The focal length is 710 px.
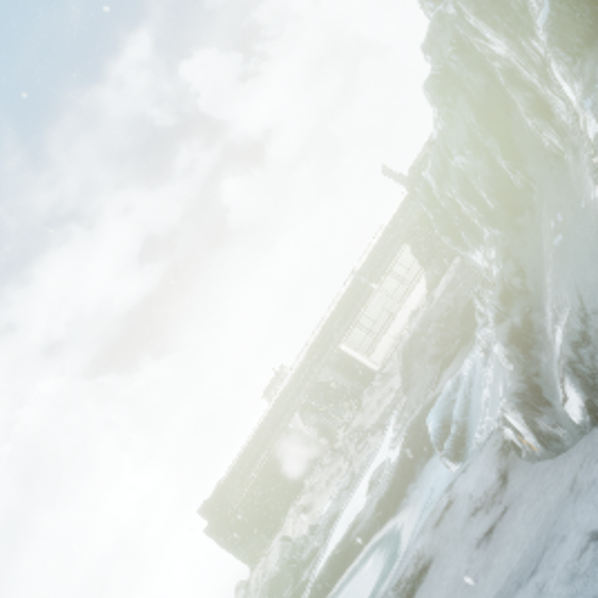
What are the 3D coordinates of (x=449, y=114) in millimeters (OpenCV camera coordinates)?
(2081, -2555, 9878)

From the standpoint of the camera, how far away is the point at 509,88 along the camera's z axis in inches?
325

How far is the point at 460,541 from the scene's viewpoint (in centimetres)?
965

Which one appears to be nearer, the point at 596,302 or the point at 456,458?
the point at 596,302

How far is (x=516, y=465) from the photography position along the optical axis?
30.9 ft

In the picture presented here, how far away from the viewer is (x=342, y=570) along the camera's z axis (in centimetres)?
1846

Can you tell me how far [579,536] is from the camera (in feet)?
21.1

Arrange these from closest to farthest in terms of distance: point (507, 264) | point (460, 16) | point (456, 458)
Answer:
point (460, 16) → point (507, 264) → point (456, 458)

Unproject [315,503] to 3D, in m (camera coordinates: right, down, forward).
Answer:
(0.87, 10.44, 36.99)

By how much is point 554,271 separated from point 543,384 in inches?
52.0

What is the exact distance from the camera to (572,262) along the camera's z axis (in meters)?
7.80

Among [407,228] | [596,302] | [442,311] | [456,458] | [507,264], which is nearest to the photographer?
[596,302]

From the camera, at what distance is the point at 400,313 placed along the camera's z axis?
41.7 m

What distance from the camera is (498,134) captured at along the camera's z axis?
907cm

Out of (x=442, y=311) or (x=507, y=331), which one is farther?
(x=442, y=311)

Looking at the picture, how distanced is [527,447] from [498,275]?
2.17m

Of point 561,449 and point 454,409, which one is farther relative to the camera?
point 454,409

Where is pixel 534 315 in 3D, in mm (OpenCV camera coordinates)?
(2782, 184, 8543)

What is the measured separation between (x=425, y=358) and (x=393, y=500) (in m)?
9.42

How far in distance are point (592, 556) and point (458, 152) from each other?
220 inches

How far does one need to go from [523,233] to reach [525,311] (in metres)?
0.98

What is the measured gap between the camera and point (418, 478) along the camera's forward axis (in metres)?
15.9

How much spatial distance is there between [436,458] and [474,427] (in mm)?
2999
